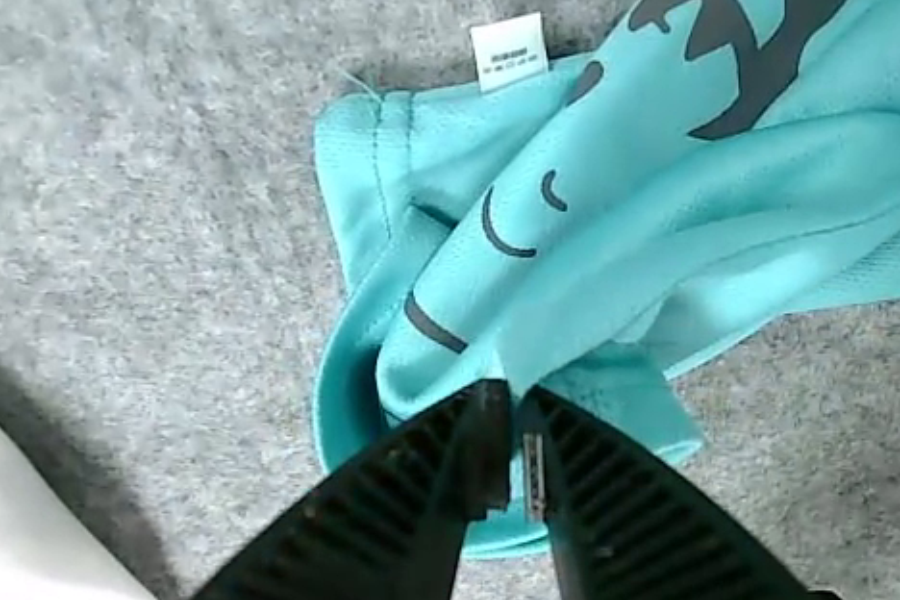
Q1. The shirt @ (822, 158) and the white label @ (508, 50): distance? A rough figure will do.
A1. 7 centimetres

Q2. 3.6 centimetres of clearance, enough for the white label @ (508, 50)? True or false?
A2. true

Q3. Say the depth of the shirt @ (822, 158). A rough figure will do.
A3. 17 centimetres

